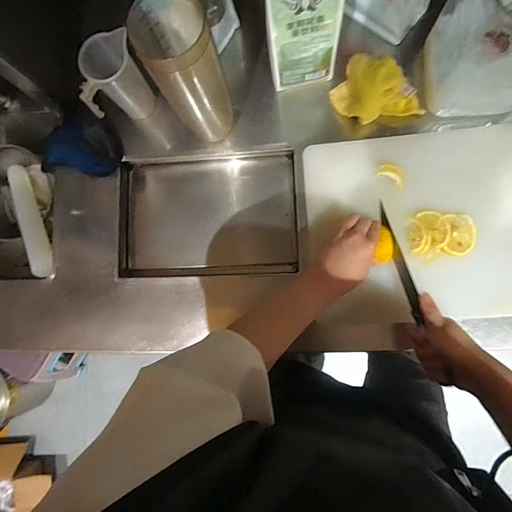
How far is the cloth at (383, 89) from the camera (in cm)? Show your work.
Edge pixels: (328, 97), (418, 98)
Real span ≈ 13.5 cm
Span in the image = √((418 - 328)² + (98 - 97)²) = 90 px
Focal length ≈ 330 px
Depth = focal length × real span / span in the image = 330 × 13.5 / 90 = 49.5 cm
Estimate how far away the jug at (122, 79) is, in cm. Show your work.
Edge pixels: (125, 26), (125, 113)
Real span ≈ 14.2 cm
Span in the image = 113 - 26 = 87 px
Depth = focal length × real span / span in the image = 330 × 14.2 / 87 = 53.9 cm
